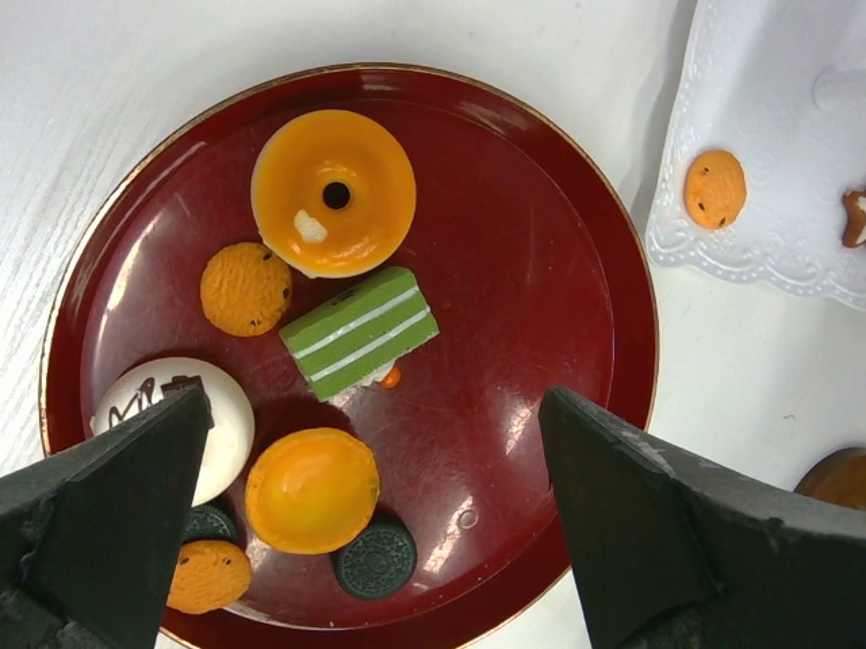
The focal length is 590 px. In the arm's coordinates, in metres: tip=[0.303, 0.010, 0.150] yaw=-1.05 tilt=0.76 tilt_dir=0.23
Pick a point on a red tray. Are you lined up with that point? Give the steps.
Red tray: pixel (520, 250)
Spot straight below the gripper: (307, 329)
Offset right in the image ~ 0.117 m
Offset up in the image ~ 0.032 m
Image right, in the arm's axes = (cos(yaw), sin(yaw)) = (cos(-1.05), sin(-1.05)) = (0.498, -0.867)
Image up, in the arm's axes = (-sin(yaw), cos(yaw)) = (0.867, 0.498)
Move = offset right * image right + offset up * image up = 0.117 * (0.498, -0.867) + 0.032 * (0.867, 0.498) = (0.086, -0.086) m
New position = tip + move = (0.303, 0.010) + (0.086, -0.086) = (0.389, -0.076) m
Length of the move = sqrt(0.086**2 + (-0.086)**2) = 0.122 m
Lined up (within 0.02 m)? 0.122 >= 0.02, so no
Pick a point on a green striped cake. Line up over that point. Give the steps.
Green striped cake: pixel (348, 338)
Spot straight below the gripper: (307, 329)
Offset right in the image ~ 0.018 m
Offset up in the image ~ -0.005 m
Image right, in the arm's axes = (cos(yaw), sin(yaw)) = (cos(-1.05), sin(-1.05)) = (0.498, -0.867)
Image up, in the arm's axes = (-sin(yaw), cos(yaw)) = (0.867, 0.498)
Move = offset right * image right + offset up * image up = 0.018 * (0.498, -0.867) + (-0.005) * (0.867, 0.498) = (0.005, -0.018) m
New position = tip + move = (0.303, 0.010) + (0.005, -0.018) = (0.308, -0.008) m
Length of the move = sqrt(0.005**2 + (-0.018)**2) = 0.019 m
Already lined up (within 0.02 m)? 0.019 < 0.02, so yes
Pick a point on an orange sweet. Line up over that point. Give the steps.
Orange sweet: pixel (313, 479)
Spot straight below the gripper: (307, 329)
Offset right in the image ~ 0.001 m
Offset up in the image ~ -0.070 m
Image right, in the arm's axes = (cos(yaw), sin(yaw)) = (cos(-1.05), sin(-1.05)) = (0.498, -0.867)
Image up, in the arm's axes = (-sin(yaw), cos(yaw)) = (0.867, 0.498)
Move = offset right * image right + offset up * image up = 0.001 * (0.498, -0.867) + (-0.070) * (0.867, 0.498) = (-0.060, -0.036) m
New position = tip + move = (0.303, 0.010) + (-0.060, -0.036) = (0.243, -0.026) m
Length of the move = sqrt((-0.060)**2 + (-0.036)**2) = 0.070 m
Already lined up (within 0.02 m)? 0.070 >= 0.02, so no
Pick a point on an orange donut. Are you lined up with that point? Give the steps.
Orange donut: pixel (333, 176)
Spot straight below the gripper: (307, 329)
Offset right in the image ~ 0.012 m
Offset up in the image ~ 0.065 m
Image right, in the arm's axes = (cos(yaw), sin(yaw)) = (cos(-1.05), sin(-1.05)) = (0.498, -0.867)
Image up, in the arm's axes = (-sin(yaw), cos(yaw)) = (0.867, 0.498)
Move = offset right * image right + offset up * image up = 0.012 * (0.498, -0.867) + 0.065 * (0.867, 0.498) = (0.062, 0.022) m
New position = tip + move = (0.303, 0.010) + (0.062, 0.022) = (0.365, 0.032) m
Length of the move = sqrt(0.062**2 + 0.022**2) = 0.066 m
Lined up (within 0.02 m)? 0.066 >= 0.02, so no
